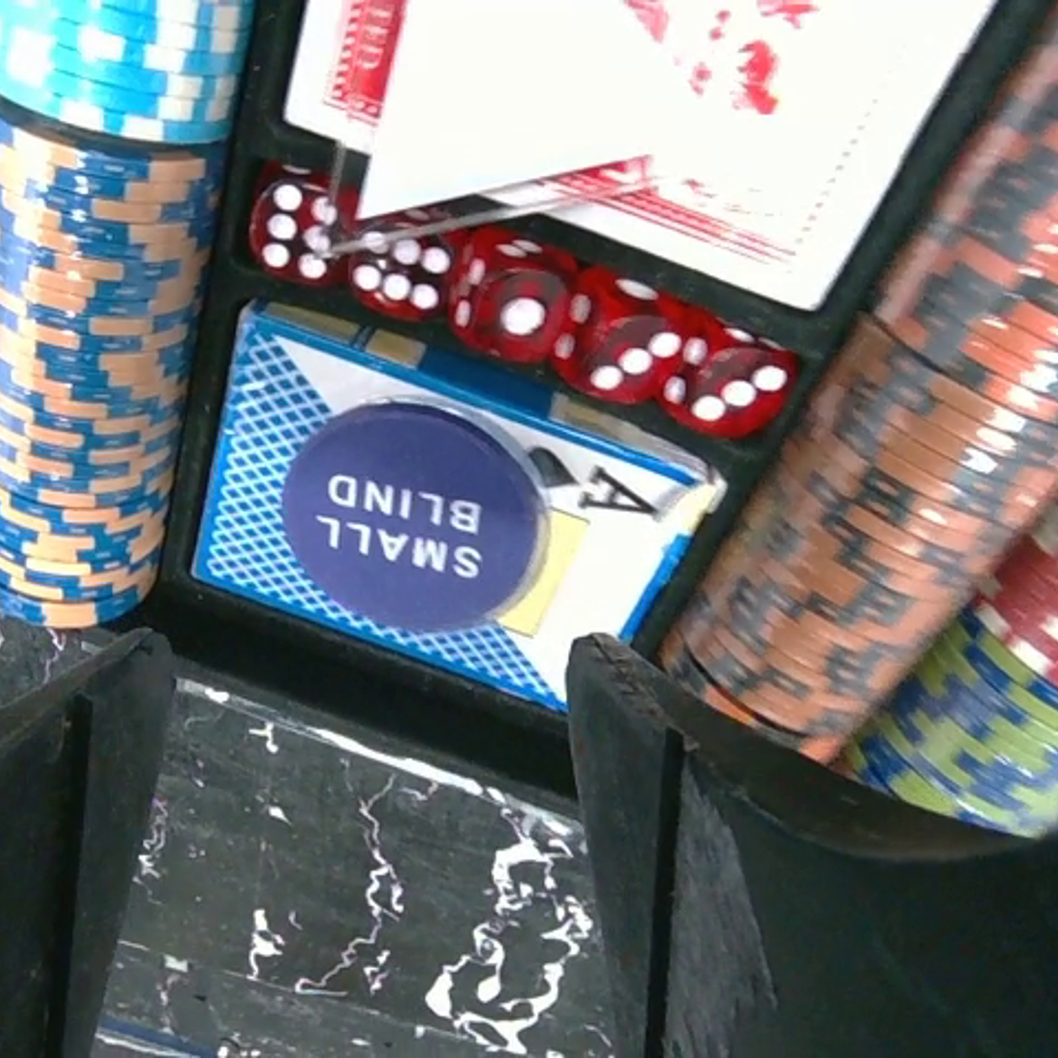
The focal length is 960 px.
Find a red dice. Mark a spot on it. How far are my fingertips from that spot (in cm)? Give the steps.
Where the fingertips would meet: at (363, 652), depth ≈ 14.9 cm
Red dice: at (512, 281), depth ≈ 15.6 cm
Ahead = object depth - fingertip depth = 15.6 - 14.9 = 0.7 cm
Right of the fingertips ≈ 2.4 cm
Down from the fingertips ≈ -6.0 cm
Straight-line distance = √(ahead² + right² + down²) = √(0.7² + 2.4² + (-6.0)²) = 6.5 cm
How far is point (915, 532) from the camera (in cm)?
14.7
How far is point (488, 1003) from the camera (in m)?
0.325
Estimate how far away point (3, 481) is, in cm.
17.7
